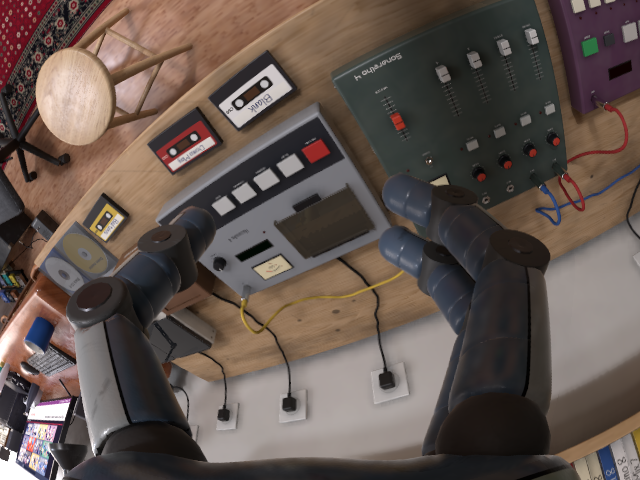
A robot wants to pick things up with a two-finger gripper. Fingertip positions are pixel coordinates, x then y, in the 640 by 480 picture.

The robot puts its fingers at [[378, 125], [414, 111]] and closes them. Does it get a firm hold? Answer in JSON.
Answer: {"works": true}

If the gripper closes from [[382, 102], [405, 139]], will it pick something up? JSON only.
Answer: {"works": true}

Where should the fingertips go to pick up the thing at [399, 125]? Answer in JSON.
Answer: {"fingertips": [[384, 125], [409, 114]]}

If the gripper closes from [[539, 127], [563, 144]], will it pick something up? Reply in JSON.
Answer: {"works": true}

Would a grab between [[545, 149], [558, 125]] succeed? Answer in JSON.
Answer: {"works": true}

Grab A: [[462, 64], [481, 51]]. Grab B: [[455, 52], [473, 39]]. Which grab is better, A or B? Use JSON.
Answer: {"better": "A", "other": "slips"}

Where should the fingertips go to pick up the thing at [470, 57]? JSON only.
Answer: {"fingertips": [[460, 63], [483, 54]]}

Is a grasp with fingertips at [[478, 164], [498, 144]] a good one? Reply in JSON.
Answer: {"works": false, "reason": "misses"}

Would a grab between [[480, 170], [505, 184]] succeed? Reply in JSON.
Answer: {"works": false, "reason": "misses"}

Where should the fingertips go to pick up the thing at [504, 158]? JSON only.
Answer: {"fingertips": [[494, 170], [513, 150]]}

